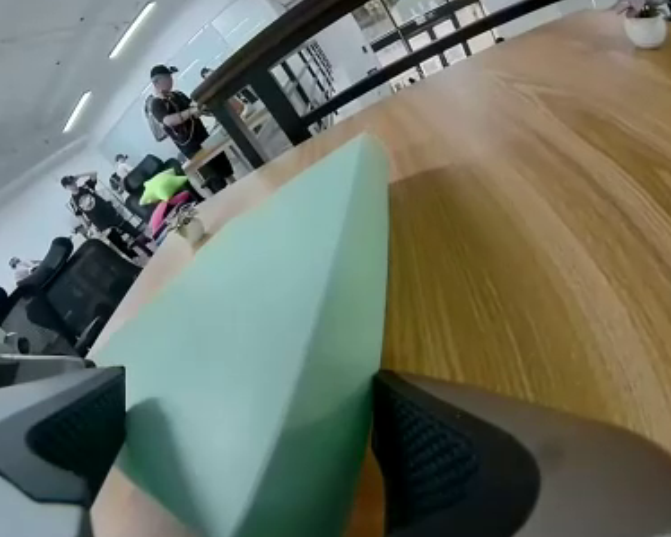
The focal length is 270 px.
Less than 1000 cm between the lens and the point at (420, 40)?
Yes.
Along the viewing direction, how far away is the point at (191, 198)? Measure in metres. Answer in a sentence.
Along the camera's viewing axis, the point at (191, 198) is 1.574 m out.
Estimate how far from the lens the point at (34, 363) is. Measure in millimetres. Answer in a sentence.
The point at (34, 363) sits 91 mm from the camera.
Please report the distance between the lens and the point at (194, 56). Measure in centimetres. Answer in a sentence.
From the lens, the point at (194, 56) is about 357.4 cm away.
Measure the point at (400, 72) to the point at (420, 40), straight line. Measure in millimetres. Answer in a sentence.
The distance of the point at (400, 72) from the point at (420, 40) is about 6830 mm.
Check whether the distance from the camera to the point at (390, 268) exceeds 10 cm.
Yes.
